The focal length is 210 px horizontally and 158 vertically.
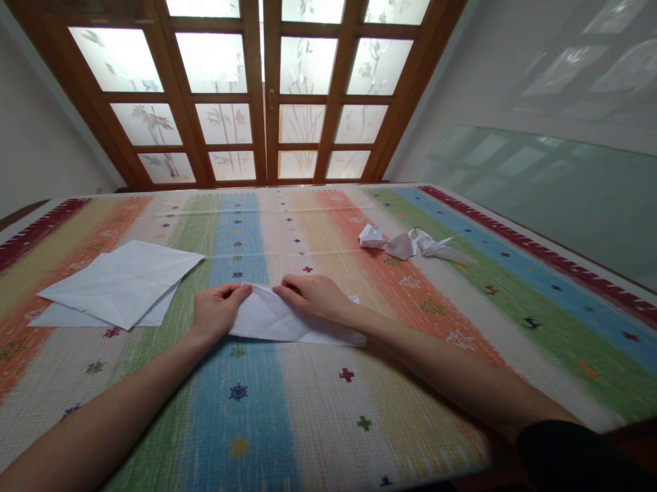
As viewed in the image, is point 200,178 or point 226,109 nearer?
point 226,109

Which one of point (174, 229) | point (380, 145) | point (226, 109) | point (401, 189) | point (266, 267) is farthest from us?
point (380, 145)

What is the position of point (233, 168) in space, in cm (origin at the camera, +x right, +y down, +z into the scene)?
(-91.8, -100.8, 192.4)

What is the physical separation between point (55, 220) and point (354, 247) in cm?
83.5

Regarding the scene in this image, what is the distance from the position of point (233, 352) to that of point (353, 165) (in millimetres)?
2397

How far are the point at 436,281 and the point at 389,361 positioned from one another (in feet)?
0.805

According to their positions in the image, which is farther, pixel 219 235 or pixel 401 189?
pixel 401 189

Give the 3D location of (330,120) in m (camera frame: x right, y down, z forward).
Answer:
(0.003, -1.382, 1.826)

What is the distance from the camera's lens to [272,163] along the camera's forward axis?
2.025 metres

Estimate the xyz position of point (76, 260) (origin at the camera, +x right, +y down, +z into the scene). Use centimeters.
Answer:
(-55.0, 4.4, 35.6)

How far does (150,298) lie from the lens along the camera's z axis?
1.028 feet

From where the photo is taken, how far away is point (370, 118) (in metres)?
1.916

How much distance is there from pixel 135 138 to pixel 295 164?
138.3 cm

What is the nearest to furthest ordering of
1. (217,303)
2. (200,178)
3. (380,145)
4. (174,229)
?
(217,303)
(174,229)
(200,178)
(380,145)

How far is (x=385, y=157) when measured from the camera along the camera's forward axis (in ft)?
7.491

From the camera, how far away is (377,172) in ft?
7.936

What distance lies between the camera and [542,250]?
0.685m

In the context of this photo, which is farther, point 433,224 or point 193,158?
point 193,158

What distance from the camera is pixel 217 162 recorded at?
1815 millimetres

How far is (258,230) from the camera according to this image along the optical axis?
1.772 ft

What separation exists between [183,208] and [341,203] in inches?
19.87

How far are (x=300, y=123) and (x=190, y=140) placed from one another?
93.6 cm

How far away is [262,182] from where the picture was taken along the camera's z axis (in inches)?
84.38
